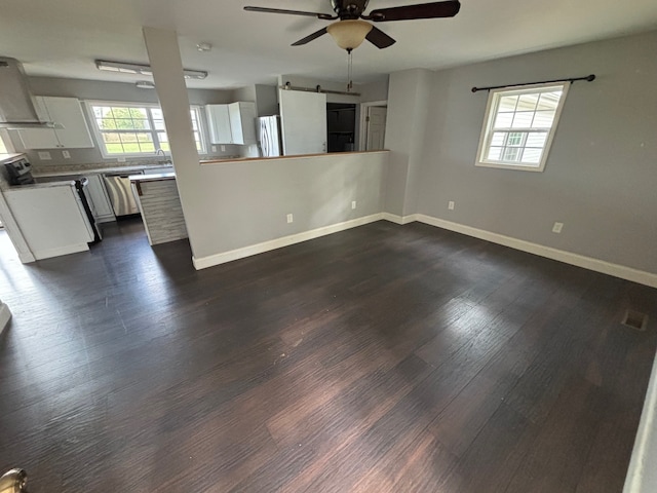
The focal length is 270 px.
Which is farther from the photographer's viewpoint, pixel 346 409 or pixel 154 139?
pixel 154 139

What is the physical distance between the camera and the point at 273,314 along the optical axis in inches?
94.3

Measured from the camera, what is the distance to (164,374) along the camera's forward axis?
5.94ft

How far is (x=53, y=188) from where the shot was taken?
134 inches

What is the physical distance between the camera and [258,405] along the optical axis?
1602 mm

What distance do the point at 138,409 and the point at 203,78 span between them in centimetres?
486

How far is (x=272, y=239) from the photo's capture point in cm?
374

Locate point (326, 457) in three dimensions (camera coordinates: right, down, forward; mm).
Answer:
(-8, 1056, 1336)

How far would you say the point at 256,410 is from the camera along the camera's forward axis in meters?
1.57

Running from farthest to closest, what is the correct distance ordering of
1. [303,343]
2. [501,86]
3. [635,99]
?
[501,86]
[635,99]
[303,343]

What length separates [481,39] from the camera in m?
2.65

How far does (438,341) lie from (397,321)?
351 millimetres

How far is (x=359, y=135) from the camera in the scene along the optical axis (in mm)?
5535

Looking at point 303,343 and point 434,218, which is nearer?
point 303,343

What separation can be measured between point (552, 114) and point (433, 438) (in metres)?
3.74

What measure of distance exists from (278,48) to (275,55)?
0.32m

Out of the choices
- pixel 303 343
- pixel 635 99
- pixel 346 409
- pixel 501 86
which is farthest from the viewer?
pixel 501 86

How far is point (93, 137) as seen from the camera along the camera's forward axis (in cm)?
492

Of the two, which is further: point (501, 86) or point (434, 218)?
point (434, 218)

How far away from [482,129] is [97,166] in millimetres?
6603

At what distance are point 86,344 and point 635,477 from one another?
3.41m

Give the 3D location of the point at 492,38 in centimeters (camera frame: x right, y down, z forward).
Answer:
(161, -204, 262)

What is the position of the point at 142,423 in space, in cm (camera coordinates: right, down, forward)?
(-105, 100, 150)
